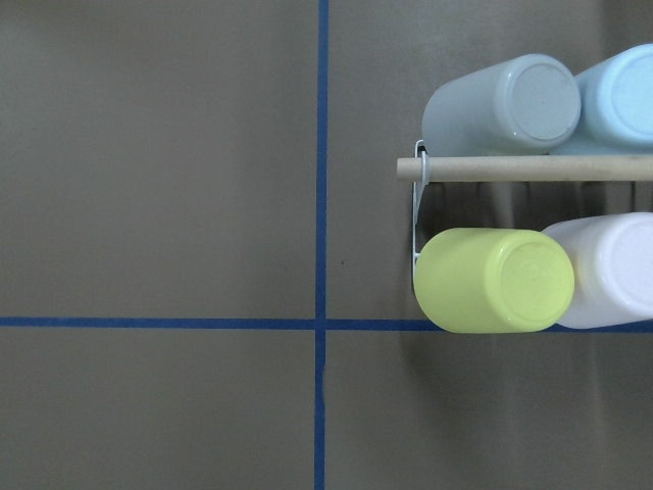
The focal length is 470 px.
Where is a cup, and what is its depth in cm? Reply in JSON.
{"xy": [484, 280], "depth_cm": 26.1}
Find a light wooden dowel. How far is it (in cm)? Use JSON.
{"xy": [552, 167], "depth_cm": 24.9}
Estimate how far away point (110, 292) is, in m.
0.47
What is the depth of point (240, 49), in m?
0.48
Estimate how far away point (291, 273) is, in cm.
44.5
